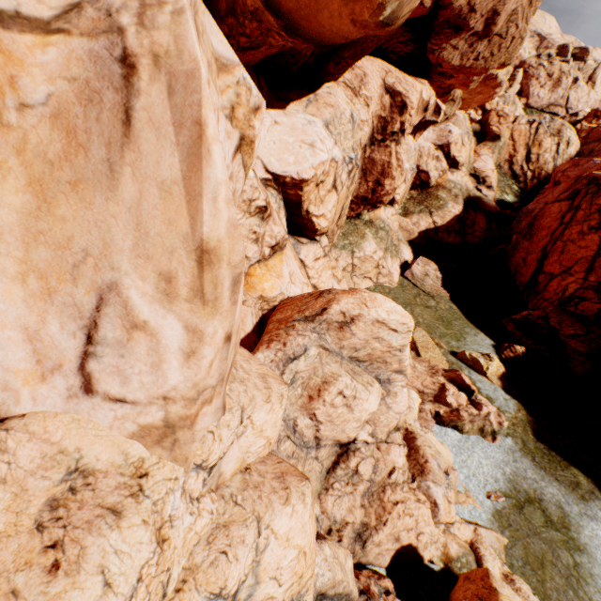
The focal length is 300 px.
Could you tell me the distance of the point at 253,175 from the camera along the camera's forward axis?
9.06 meters

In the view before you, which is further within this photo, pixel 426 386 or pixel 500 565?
pixel 426 386

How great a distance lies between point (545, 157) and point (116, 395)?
5018cm

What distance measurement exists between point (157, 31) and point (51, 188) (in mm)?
1737

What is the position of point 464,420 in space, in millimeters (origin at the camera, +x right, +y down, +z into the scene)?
(6957, 5083, 12758)

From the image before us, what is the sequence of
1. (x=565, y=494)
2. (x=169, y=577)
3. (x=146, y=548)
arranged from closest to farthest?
(x=146, y=548)
(x=169, y=577)
(x=565, y=494)

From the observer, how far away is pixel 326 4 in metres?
7.42

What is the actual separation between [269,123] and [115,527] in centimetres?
1129

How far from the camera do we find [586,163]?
23.4m

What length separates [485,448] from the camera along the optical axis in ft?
42.3

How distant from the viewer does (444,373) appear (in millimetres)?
14023

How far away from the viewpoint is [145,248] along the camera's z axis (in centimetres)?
290

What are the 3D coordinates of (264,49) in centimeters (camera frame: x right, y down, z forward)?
(-115, -802, 959)

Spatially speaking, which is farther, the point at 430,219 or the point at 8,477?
the point at 430,219

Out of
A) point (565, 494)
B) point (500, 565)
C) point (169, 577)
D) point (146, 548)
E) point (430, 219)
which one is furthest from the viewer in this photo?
point (430, 219)

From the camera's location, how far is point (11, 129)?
2.80 metres

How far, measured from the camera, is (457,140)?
29.3m

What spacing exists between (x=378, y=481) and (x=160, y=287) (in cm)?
923

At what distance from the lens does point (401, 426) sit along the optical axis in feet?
37.5

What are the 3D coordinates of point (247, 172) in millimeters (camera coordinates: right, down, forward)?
(-1526, -3686, 8641)

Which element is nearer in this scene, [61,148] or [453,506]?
[61,148]

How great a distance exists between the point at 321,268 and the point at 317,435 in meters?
7.12

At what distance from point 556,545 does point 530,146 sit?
1707 inches
